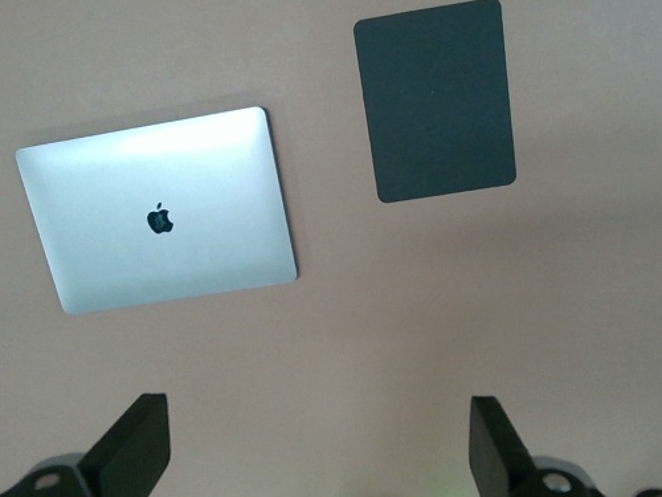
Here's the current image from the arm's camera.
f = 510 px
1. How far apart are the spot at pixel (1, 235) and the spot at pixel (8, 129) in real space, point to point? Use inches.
5.2 inches
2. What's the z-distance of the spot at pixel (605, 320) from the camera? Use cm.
63.7 centimeters
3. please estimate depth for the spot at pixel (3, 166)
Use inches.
24.7 inches
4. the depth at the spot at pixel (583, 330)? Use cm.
64.3 centimeters
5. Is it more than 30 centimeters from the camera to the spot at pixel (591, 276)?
Yes
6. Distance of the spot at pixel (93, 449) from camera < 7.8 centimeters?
No
